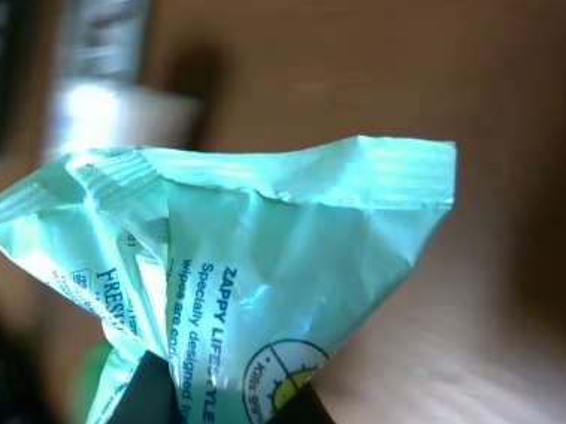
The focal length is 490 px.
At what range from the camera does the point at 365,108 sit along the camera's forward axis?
22.0cm

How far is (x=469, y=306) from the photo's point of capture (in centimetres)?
18.8

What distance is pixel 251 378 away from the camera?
7.2cm

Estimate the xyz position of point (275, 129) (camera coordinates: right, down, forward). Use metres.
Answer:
(-0.005, -0.043, 0.253)

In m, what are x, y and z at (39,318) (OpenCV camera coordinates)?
(-0.229, 0.101, 0.433)

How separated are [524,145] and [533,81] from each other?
0.022 meters

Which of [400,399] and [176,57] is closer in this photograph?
[400,399]

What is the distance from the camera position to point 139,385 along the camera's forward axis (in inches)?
2.68

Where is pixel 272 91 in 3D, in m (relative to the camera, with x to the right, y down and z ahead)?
(-0.006, -0.064, 0.256)

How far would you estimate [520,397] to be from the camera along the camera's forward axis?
0.581ft

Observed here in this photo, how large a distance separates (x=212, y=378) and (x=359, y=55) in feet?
0.605

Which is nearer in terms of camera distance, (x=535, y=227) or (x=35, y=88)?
(x=535, y=227)

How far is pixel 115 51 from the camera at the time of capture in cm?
35.1

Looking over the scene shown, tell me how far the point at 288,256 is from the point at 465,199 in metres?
0.129

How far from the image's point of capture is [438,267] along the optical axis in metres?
0.197

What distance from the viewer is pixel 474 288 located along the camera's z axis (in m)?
0.187

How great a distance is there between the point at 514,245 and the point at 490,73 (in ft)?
0.205

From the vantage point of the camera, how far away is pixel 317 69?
9.36 inches

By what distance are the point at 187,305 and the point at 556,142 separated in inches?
5.82

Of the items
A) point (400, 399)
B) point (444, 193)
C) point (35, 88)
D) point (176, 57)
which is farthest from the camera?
point (35, 88)

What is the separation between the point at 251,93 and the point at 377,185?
19.0 cm

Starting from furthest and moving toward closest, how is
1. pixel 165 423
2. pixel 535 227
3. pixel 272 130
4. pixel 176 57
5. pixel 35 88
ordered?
pixel 35 88
pixel 176 57
pixel 272 130
pixel 535 227
pixel 165 423

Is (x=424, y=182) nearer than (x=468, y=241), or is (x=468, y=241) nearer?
(x=424, y=182)
